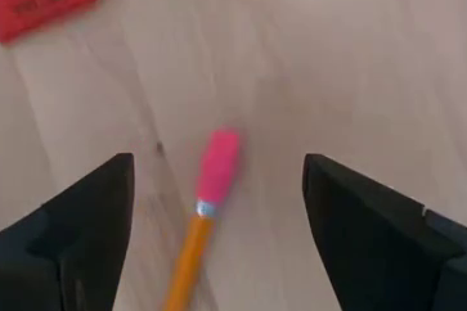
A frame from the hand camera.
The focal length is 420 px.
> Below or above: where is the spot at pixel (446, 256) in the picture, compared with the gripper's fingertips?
Below.
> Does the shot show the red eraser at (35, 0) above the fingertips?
Yes.
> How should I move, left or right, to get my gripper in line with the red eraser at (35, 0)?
Left.
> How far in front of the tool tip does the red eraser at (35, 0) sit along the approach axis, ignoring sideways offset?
~7.3 cm.
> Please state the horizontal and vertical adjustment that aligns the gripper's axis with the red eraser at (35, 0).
Left by 7.1 cm, up by 3.4 cm.
